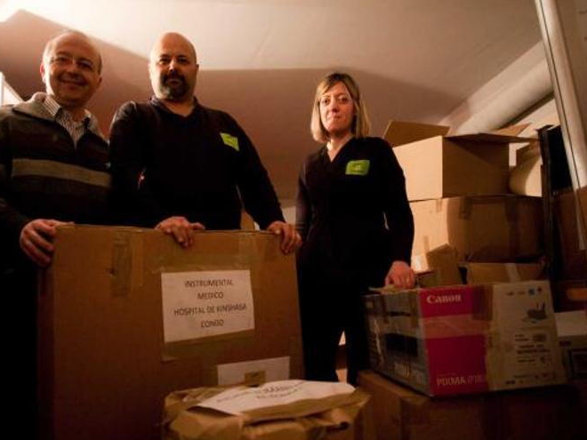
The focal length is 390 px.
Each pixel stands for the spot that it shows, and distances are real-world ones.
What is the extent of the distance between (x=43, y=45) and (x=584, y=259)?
2800 mm

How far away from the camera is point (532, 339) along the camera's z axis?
0.90 meters

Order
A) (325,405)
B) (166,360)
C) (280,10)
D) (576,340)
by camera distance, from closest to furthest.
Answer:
(325,405)
(166,360)
(576,340)
(280,10)

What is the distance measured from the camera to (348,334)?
1246 millimetres

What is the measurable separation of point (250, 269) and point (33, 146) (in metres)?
0.73

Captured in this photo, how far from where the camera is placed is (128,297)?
2.42 feet

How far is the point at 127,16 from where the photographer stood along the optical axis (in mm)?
1851

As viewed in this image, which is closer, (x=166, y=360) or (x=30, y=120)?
(x=166, y=360)

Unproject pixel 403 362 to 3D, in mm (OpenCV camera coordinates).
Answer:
(255, 335, 945)

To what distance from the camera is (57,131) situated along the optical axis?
3.69ft

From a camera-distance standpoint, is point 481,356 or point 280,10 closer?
point 481,356

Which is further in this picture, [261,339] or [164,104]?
[164,104]

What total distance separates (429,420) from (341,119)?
99 cm

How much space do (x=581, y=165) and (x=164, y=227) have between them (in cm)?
127

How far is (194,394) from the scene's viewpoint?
0.62 meters

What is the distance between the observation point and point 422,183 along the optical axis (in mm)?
1957

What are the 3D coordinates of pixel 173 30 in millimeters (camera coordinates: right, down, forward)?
(-622, -979, 1993)

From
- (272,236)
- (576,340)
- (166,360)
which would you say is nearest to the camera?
(166,360)

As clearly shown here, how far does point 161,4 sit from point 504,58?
2.07 m

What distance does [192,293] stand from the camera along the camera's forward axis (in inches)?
31.2

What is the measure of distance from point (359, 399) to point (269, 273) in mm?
400

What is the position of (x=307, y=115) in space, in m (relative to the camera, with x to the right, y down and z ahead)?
(0.10, -0.81, 3.05)

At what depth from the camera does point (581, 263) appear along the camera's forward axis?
1830 mm
